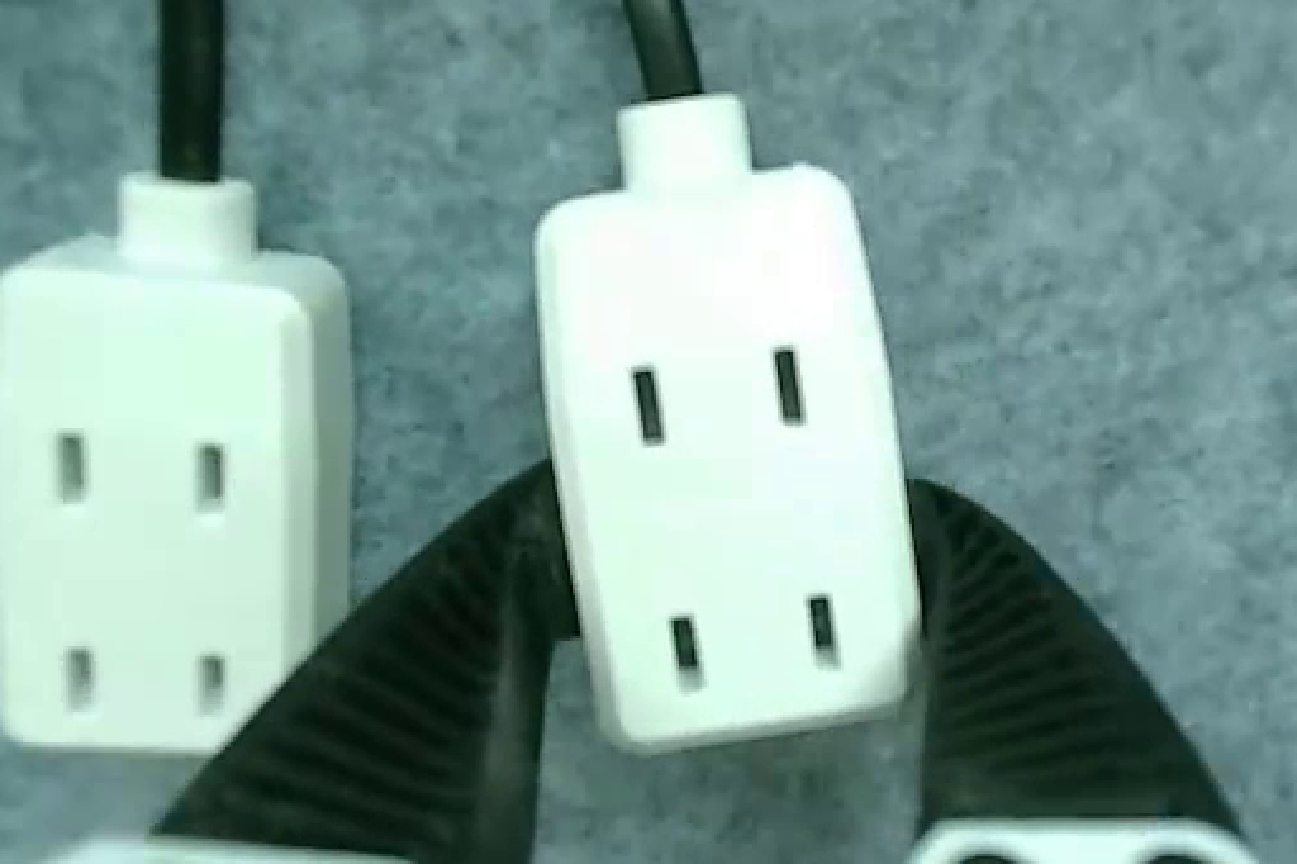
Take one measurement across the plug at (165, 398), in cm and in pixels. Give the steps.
True size ≈ 5.6 cm
Opposite edges: (165, 181), (165, 748)
Apparent size = 748 − 181 = 567 px
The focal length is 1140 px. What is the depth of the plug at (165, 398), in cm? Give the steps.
Depth = focal length × true size ÷ apparent size = 1140 × 5.6 ÷ 567 = 11.3 cm
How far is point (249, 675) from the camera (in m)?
0.113
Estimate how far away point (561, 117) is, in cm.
11.8
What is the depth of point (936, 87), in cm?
11.8
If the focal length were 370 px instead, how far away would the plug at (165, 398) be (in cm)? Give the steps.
Depth = focal length × true size ÷ apparent size = 370 × 5.6 ÷ 567 = 3.7 cm
